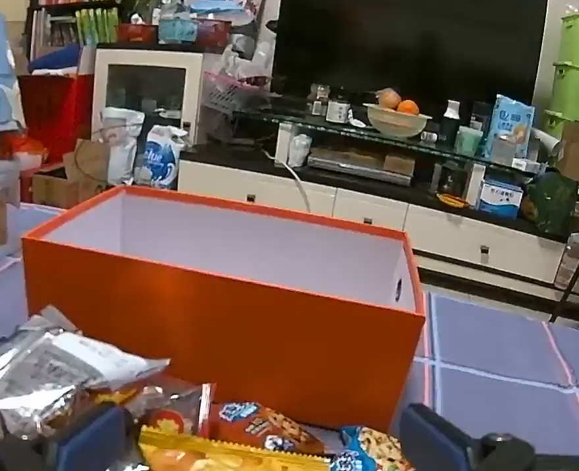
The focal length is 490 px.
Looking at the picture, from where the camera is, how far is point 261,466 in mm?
186

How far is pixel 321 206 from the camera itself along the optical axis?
164.5cm

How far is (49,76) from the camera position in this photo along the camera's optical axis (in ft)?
5.75

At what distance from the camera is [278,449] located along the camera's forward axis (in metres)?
0.24

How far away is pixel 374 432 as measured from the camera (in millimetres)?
275

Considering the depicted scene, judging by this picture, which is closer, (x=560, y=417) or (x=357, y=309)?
(x=357, y=309)

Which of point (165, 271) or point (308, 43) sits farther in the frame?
point (308, 43)

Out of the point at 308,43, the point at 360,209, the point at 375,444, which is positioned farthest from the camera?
the point at 308,43

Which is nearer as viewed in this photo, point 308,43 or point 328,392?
point 328,392

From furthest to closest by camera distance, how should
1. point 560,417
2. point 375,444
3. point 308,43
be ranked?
point 308,43
point 560,417
point 375,444

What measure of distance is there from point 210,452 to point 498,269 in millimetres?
1556

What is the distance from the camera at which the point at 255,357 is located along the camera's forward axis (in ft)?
0.98

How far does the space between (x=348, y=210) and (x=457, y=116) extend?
0.53 m

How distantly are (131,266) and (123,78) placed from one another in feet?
5.89

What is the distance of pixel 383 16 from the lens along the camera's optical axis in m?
1.72

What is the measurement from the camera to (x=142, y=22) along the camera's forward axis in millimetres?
1781

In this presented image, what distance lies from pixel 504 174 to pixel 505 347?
4.080ft

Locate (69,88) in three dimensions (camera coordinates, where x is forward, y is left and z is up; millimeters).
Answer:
(1774, 867, 610)

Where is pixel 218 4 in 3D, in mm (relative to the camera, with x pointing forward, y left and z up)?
(2010, 304, 1034)

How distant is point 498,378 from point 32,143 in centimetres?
190.7

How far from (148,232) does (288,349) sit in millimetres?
234

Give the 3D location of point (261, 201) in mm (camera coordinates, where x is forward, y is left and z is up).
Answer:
(1687, 94, 118)

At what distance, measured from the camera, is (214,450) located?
0.19 meters
